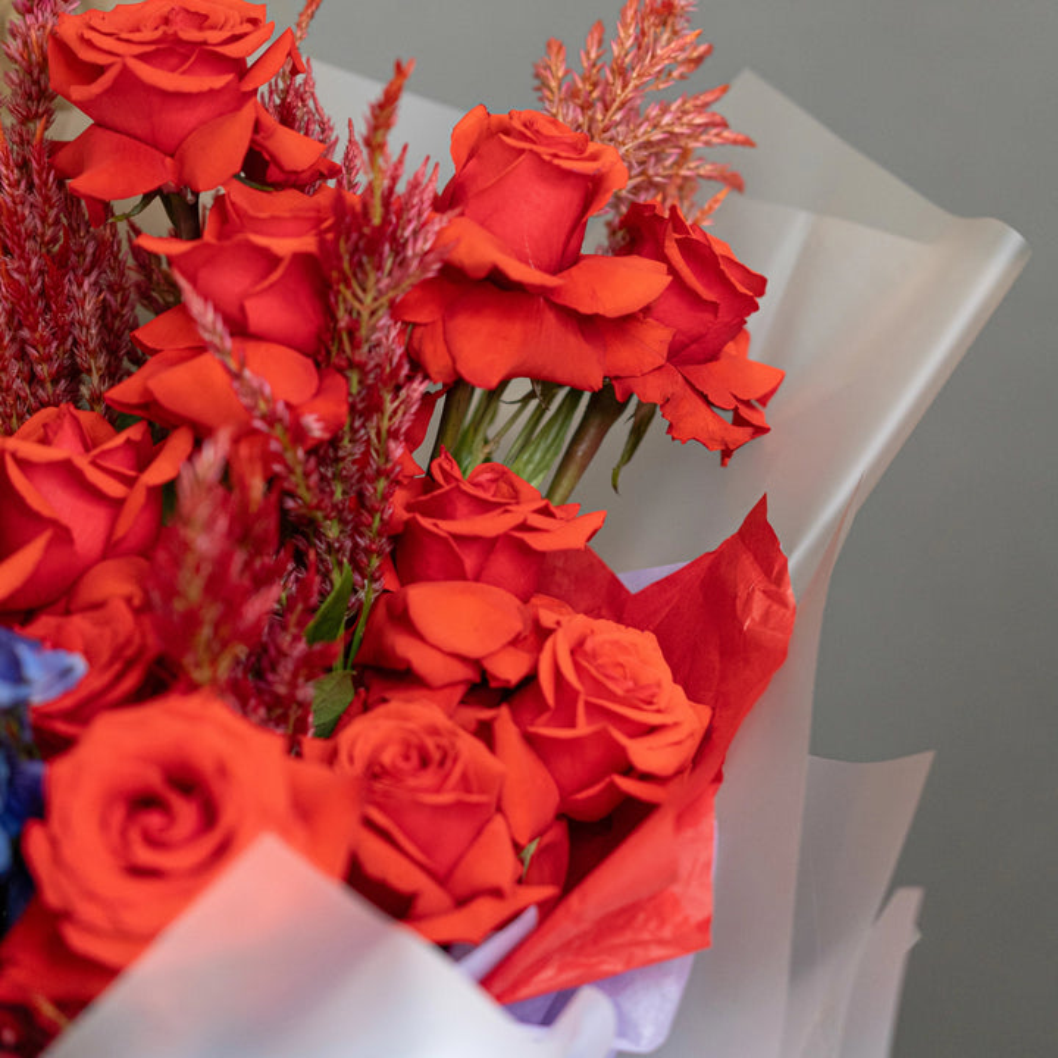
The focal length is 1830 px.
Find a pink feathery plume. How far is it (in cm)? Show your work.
Location: (375, 332)
Opposite edges: (362, 610), (397, 63)
Span in the image = √((397 - 362)² + (610 - 63)²) = 548 px
True span ≈ 14.7 cm
Depth = focal length × true span / span in the image = 1830 × 14.7 / 548 = 49.1 cm
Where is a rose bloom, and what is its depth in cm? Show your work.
Location: (172, 817)
Opposite edges: (31, 873), (322, 767)
Span in the image = √((322 - 31)² + (873 - 767)²) = 310 px
True span ≈ 6.9 cm
Depth = focal length × true span / span in the image = 1830 × 6.9 / 310 = 40.7 cm
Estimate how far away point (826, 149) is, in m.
0.71
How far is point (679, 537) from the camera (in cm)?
67.7
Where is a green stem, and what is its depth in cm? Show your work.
Location: (585, 443)
Opposite edges: (553, 501), (612, 387)
Span in the image = √((612 - 553)² + (501 - 387)²) = 128 px
True span ≈ 4.5 cm
Depth = focal length × true span / span in the image = 1830 × 4.5 / 128 = 64.3 cm
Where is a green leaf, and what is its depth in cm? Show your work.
Location: (634, 438)
Opposite edges: (613, 490), (650, 404)
Span in the image = √((650 - 613)² + (490 - 404)²) = 94 px
True span ≈ 3.2 cm
Depth = focal length × true span / span in the image = 1830 × 3.2 / 94 = 62.3 cm
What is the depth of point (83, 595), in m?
0.49
